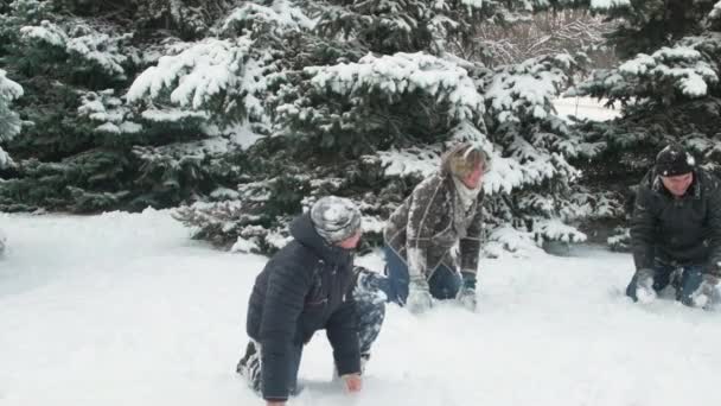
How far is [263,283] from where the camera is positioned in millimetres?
2961

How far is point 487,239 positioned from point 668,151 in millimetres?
2745

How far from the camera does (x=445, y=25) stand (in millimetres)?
6934

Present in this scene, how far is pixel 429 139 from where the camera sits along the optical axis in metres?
7.26

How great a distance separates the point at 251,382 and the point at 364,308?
652mm

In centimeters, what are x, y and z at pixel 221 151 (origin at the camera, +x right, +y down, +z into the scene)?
(-213, -79, 1034)

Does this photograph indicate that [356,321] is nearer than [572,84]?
Yes

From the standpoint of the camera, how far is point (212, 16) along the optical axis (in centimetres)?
1062

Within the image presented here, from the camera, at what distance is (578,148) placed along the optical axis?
7293mm

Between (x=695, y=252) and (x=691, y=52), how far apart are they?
2780mm

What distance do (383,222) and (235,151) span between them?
13.5 ft

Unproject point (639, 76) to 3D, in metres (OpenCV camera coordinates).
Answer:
(3.08, -1.39, 7.46)

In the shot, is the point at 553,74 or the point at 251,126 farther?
the point at 251,126

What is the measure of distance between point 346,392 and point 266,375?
0.65 meters

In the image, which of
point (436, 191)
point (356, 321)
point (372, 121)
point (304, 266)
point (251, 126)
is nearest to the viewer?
point (304, 266)

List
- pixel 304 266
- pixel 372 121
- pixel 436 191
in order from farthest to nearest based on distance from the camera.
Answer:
pixel 372 121, pixel 436 191, pixel 304 266

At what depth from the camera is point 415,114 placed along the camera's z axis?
6.91 metres

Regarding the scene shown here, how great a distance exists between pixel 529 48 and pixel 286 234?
13116 mm

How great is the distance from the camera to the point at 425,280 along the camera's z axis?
4594mm

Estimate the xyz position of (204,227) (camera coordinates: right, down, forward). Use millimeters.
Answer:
(-1776, 277, 7707)

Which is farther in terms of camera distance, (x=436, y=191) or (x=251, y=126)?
(x=251, y=126)

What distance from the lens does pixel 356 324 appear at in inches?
130

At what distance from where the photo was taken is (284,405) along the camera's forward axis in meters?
2.80
